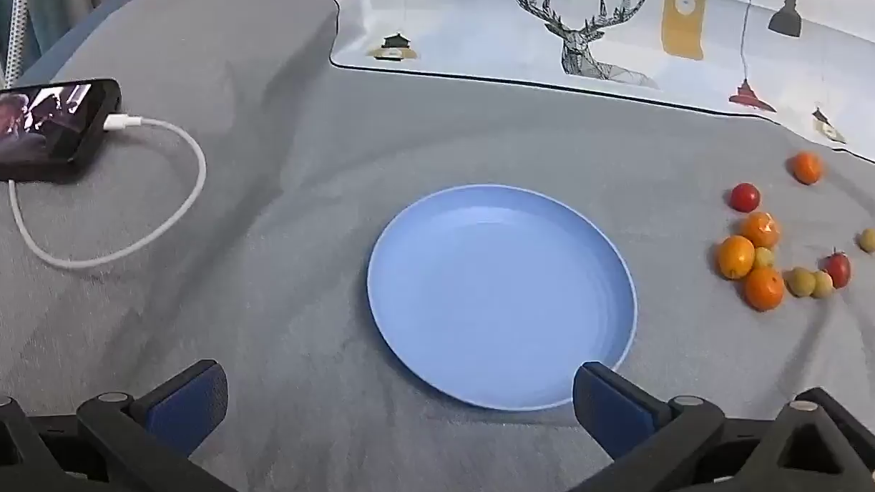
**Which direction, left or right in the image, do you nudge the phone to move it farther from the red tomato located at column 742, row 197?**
left

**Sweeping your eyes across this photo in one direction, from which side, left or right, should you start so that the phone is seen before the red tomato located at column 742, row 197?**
left

